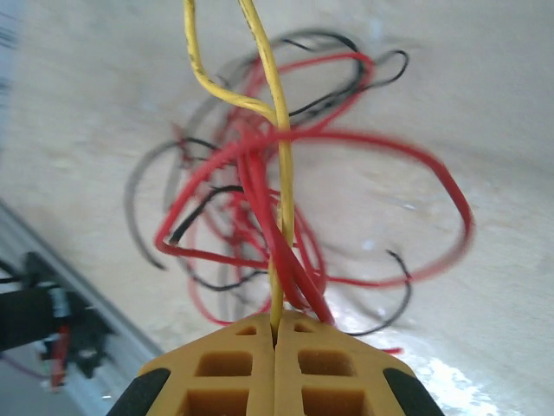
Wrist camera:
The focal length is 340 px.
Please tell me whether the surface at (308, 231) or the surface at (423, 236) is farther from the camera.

That's the surface at (308, 231).

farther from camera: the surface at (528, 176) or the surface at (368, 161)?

The surface at (368, 161) is the more distant one.

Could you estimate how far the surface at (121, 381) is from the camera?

0.360 m, roughly.

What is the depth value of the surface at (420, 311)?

About 0.199 m.

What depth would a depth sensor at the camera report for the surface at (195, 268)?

Approximately 0.299 m.

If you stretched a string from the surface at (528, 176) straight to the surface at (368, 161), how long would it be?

I'd say 0.084 m.

